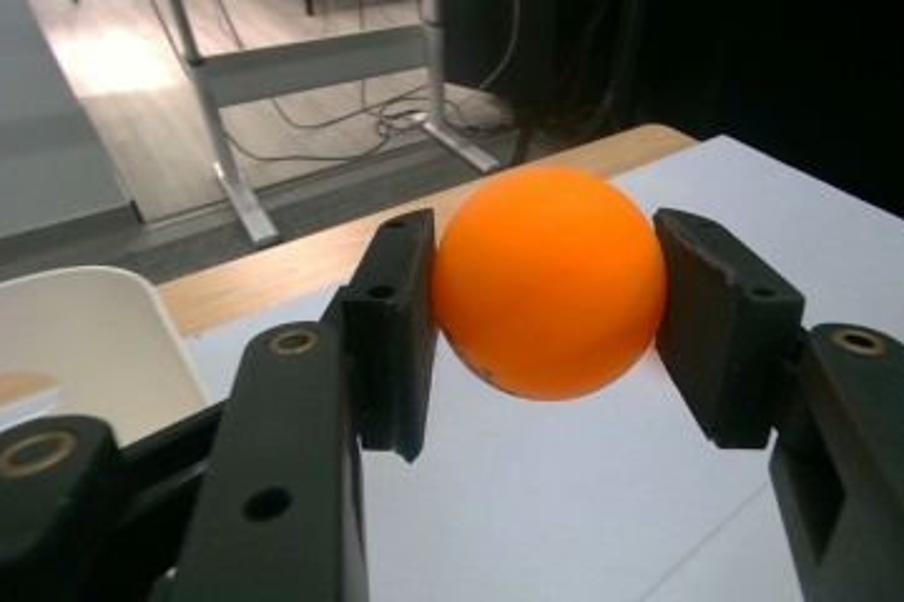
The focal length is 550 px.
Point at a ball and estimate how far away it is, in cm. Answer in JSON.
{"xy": [548, 284], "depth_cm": 9.5}
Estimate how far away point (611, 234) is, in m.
0.099
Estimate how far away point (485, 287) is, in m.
0.098
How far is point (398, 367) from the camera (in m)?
0.082
